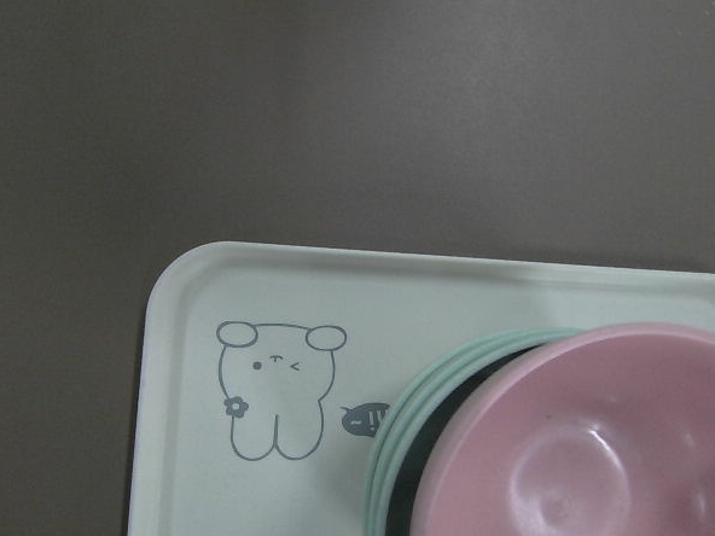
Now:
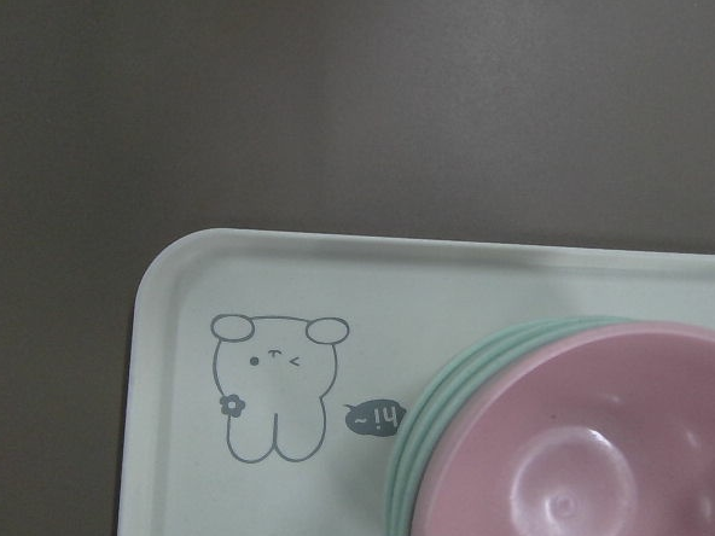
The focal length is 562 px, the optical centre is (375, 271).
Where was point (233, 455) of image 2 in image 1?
[236, 453]
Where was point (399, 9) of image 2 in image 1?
[398, 33]
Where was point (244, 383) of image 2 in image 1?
[247, 386]
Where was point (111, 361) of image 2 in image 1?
[123, 364]
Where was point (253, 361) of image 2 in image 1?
[255, 366]
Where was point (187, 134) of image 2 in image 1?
[197, 150]
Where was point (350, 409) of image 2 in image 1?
[347, 412]
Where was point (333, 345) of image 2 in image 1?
[331, 352]
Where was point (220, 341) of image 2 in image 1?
[225, 346]
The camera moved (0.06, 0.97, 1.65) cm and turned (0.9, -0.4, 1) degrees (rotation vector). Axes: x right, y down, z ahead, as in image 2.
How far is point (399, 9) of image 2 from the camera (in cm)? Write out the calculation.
In image 1: (398, 33)
Lens distortion: small
With the camera's turn undone = (398, 33) rotated by (-0.9, 0.4, -1) degrees = (398, 43)
Shift in y = 43 − 9 = 34 px
Pixels from centre = 43 − 271 = -228 px
Depth = (focal length × move down − pixels from centre × move ahead) / shift = (562 × 0.97 − (-228) × 1.65) / 34 = (545.14 − (-376.2)) / 34 = 921.34 / 34 = 27.1 cm
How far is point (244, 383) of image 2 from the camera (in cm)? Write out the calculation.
In image 1: (247, 386)
Lens distortion: small
With the camera's turn undone = (247, 386) rotated by (-0.9, 0.4, -1) degrees = (253, 397)
Shift in y = 397 − 383 = 14 px
Pixels from centre = 397 − 271 = 126 px
Depth = (focal length × move down − pixels from centre × move ahead) / shift = (562 × 0.97 − 126 × 1.65) / 14 = (545.14 − 207.9) / 14 = 337.24 / 14 = 24.1 cm
